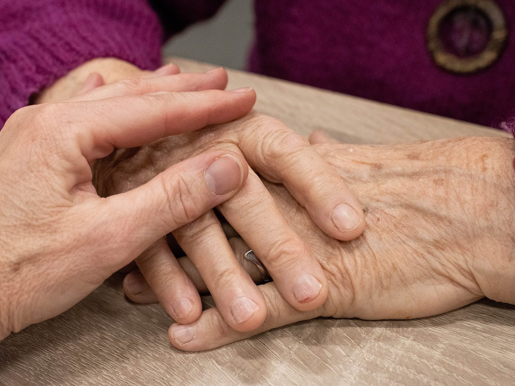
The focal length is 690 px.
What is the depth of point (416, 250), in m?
0.273
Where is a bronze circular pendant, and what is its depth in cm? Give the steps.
Pixel: (466, 33)
Edges: (436, 63), (496, 4)
Apparent span = √((496 - 436)² + (63 - 4)²) = 84 px
Real span ≈ 4.5 cm
Depth = focal length · real span / apparent span = 690 · 4.5 / 84 = 37.0 cm
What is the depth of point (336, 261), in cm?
27.7
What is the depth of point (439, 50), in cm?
37.8
